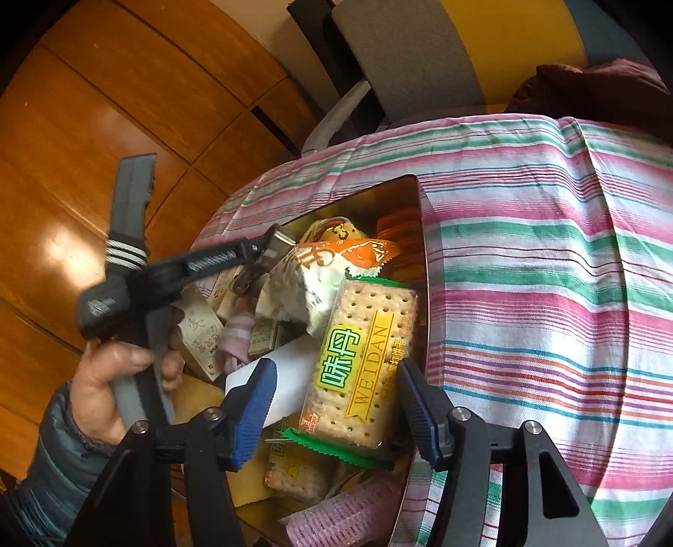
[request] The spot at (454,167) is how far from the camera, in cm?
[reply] 24.2 cm.
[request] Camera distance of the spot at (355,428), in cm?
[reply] 11.3 cm.
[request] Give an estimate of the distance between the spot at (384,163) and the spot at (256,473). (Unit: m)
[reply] 0.382 m.
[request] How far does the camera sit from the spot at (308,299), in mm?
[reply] 162 mm.
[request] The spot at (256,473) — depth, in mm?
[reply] 160 mm.
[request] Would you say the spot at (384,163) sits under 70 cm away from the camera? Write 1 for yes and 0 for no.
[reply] 1
